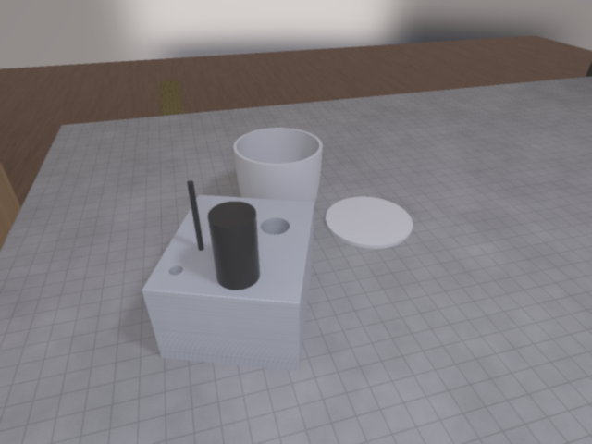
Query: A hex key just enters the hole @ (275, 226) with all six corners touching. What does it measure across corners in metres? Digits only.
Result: 0.024
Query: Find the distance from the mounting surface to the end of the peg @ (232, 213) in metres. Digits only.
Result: 0.051
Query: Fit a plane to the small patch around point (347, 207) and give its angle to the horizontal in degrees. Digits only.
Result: 0
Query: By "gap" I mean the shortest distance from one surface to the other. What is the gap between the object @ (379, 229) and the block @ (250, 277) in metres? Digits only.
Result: 0.050
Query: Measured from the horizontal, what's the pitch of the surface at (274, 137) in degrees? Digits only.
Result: 89
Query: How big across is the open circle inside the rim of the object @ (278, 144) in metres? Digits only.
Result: 0.088
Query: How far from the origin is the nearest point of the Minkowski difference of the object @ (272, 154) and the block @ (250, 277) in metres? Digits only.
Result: 0.045
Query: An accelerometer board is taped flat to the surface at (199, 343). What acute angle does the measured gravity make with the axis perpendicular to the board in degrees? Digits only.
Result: 90
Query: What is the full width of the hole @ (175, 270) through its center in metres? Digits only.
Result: 0.010
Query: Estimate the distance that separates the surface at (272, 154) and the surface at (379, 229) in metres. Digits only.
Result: 0.156
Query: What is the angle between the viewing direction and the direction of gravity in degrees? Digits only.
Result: 55
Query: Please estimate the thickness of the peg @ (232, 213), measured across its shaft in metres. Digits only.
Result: 0.030
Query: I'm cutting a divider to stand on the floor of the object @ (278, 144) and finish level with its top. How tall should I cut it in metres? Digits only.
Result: 0.079
